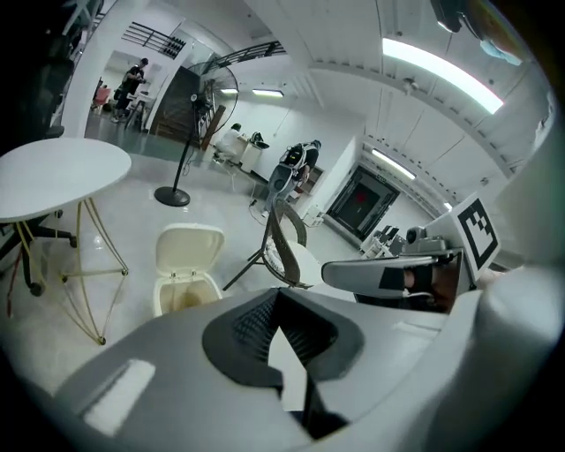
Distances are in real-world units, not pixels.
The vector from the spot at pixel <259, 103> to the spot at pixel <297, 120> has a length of 1.9 m.
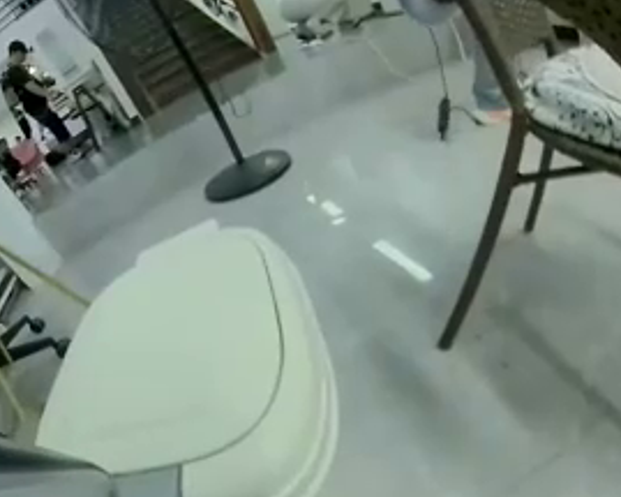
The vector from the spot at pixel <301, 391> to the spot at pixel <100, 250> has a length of 1.8 m.
